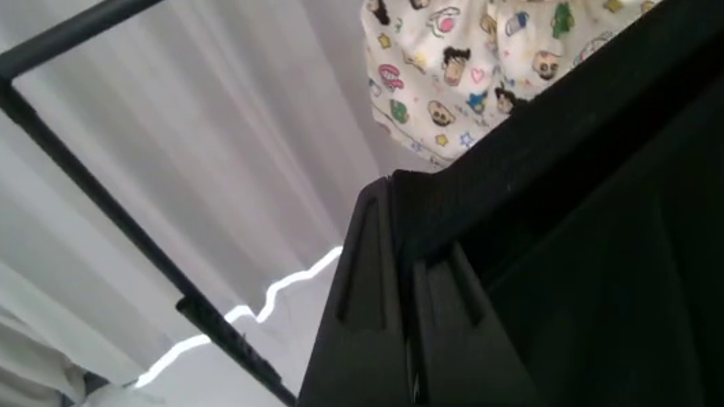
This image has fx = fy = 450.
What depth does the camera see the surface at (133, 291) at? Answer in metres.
Somewhere near 1.438 m.
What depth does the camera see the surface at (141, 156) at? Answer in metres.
Somewhere near 1.239 m.
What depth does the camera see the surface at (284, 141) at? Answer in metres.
Somewhere near 1.399 m.
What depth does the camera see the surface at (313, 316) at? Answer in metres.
Somewhere near 1.527 m.
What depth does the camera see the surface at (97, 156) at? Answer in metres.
Somewhere near 1.188 m.
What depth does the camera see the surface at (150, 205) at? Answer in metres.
Somewhere near 1.316 m.
